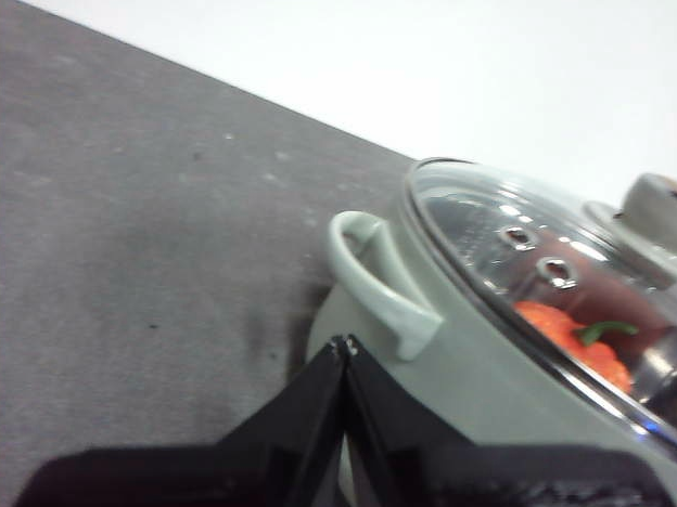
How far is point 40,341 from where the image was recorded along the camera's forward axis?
25.5cm

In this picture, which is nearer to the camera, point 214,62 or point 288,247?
point 288,247

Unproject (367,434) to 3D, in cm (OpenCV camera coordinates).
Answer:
(0.5, 3.3, 8.9)

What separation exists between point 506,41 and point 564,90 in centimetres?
13.3

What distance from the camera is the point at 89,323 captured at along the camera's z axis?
27.7 centimetres

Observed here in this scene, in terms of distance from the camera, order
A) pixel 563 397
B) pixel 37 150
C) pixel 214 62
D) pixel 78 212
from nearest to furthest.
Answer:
pixel 563 397
pixel 78 212
pixel 37 150
pixel 214 62

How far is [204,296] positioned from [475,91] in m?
0.59

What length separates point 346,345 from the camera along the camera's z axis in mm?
123

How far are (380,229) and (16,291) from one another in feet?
0.66

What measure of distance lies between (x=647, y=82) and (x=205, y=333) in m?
0.81

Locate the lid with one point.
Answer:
(529,262)

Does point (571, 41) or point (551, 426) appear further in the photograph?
point (571, 41)

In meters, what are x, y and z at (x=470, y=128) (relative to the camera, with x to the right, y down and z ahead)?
(0.212, -0.202, 0.792)

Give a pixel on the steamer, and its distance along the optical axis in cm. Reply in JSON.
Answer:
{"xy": [465, 348], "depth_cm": 18.7}

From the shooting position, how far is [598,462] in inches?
2.14

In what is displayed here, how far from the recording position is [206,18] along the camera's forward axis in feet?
2.18

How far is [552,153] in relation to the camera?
32.83 inches

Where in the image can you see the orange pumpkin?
[567, 337]

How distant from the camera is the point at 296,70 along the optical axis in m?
0.72

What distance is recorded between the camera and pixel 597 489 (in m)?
0.05
